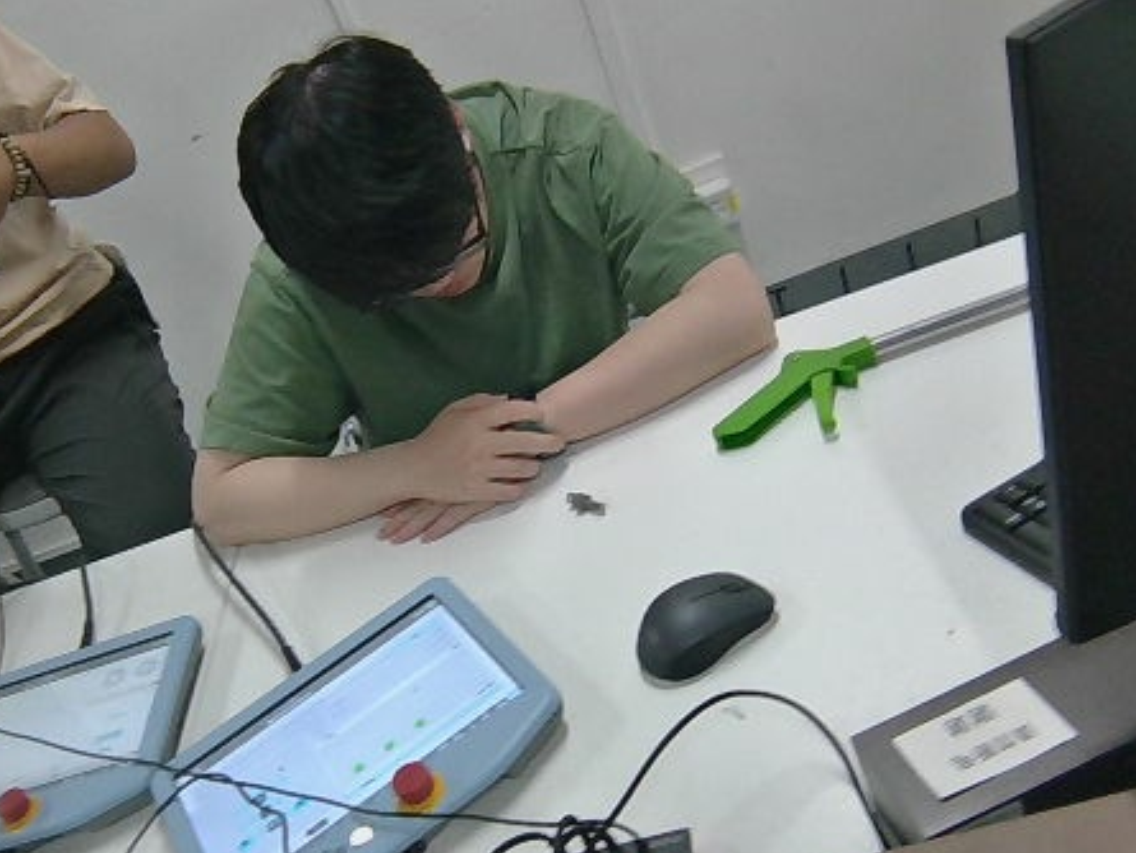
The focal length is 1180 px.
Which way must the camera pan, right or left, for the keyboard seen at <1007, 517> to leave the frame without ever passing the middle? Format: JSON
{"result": "left"}
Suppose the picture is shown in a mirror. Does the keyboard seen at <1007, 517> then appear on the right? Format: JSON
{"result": "no"}
